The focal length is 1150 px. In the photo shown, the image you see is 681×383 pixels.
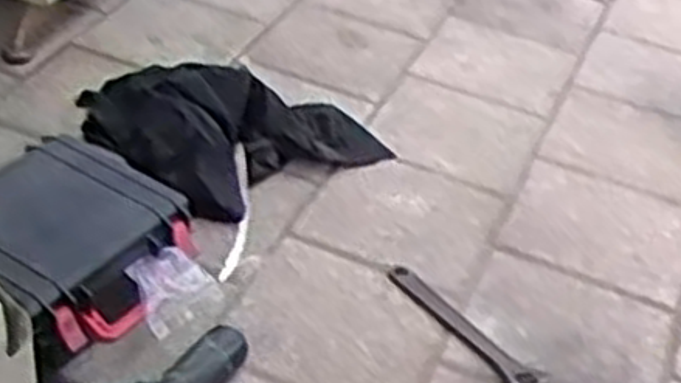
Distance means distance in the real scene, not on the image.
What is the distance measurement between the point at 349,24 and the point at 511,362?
2.450 feet

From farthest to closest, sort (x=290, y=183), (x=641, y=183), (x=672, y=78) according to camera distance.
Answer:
(x=672, y=78) > (x=641, y=183) > (x=290, y=183)

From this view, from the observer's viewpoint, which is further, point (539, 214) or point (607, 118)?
point (607, 118)

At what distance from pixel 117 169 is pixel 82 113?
0.812ft

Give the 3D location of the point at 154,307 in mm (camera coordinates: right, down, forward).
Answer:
(-201, 126, 1238)

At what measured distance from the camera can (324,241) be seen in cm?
148.5

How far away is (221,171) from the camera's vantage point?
4.872 feet

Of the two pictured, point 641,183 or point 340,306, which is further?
point 641,183

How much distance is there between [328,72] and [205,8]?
0.256m

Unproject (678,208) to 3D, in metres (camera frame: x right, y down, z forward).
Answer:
(0.482, 0.023, 1.696)

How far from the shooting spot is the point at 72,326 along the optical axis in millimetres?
1170

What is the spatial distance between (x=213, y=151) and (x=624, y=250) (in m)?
0.573

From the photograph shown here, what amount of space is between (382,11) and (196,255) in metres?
0.797

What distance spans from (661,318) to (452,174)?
348 mm

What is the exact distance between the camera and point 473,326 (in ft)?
4.655

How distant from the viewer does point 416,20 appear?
2003mm

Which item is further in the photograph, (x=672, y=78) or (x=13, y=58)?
(x=672, y=78)

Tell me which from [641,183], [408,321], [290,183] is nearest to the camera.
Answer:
[408,321]

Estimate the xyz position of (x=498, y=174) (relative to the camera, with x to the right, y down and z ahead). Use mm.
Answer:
(226, -25, 1680)

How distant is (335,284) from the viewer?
1428mm

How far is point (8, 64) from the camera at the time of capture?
64.49 inches

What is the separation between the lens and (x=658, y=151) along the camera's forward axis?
5.940 ft

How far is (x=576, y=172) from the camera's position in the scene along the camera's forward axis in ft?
5.641
